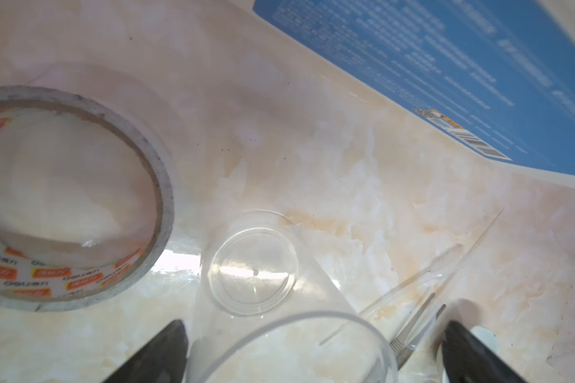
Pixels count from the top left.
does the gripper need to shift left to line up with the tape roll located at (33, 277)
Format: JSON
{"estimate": true}

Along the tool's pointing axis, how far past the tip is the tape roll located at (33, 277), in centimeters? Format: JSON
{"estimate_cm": 3.2}

